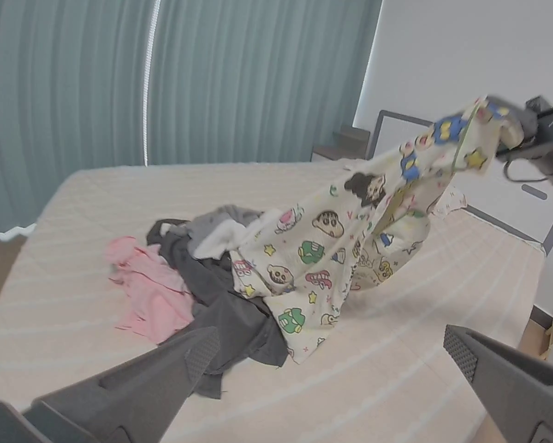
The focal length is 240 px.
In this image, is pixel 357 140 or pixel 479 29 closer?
pixel 479 29

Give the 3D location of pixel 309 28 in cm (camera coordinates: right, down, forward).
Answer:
(16.7, -136.0, 138.5)

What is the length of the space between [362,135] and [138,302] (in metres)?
1.930

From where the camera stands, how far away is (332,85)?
1.714 meters

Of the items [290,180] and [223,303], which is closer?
[223,303]

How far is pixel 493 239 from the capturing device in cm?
83.6

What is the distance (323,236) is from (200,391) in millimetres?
293

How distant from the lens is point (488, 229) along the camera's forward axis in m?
0.930

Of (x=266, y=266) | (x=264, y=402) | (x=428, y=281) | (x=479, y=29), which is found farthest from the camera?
(x=479, y=29)

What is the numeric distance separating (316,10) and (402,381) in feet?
6.673

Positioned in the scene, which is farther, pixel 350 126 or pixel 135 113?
pixel 350 126

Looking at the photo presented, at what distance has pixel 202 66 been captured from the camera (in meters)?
1.272

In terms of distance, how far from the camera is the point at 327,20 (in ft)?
4.576

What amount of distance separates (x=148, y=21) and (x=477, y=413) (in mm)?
1906

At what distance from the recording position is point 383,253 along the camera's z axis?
35.0cm

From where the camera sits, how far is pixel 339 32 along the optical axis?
1.482m

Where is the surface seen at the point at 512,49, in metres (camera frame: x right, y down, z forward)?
(1.258, -0.985, 0.715)

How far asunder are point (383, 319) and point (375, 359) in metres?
0.107

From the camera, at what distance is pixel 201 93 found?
4.436 ft

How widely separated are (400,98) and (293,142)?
89.5 cm

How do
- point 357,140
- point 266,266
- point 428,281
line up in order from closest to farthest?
point 266,266 → point 428,281 → point 357,140

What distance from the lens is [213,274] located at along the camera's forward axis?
42.4cm

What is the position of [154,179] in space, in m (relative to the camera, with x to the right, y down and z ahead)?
(-0.547, -0.180, 1.027)
